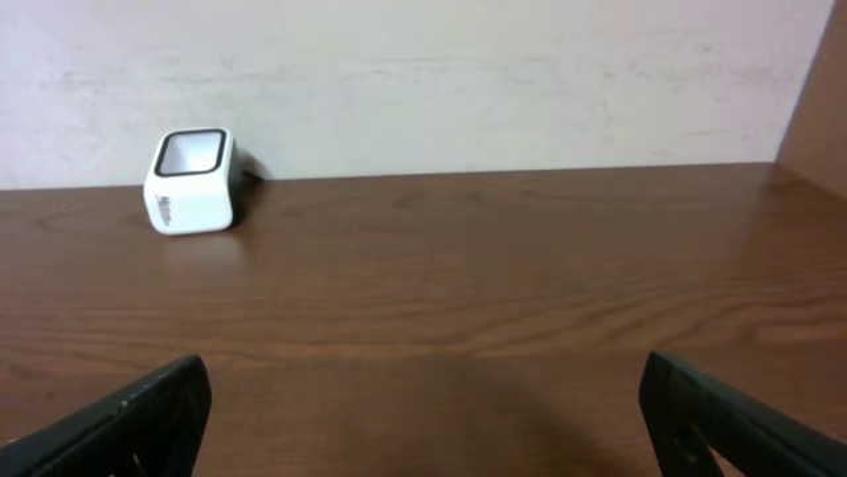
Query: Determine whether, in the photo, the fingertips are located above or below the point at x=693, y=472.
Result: Above.
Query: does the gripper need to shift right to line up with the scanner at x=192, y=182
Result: Nope.
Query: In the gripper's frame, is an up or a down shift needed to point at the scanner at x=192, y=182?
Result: Down.
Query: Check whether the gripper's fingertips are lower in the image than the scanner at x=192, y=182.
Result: Yep.
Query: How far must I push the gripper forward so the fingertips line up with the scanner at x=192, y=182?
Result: 0.365m.
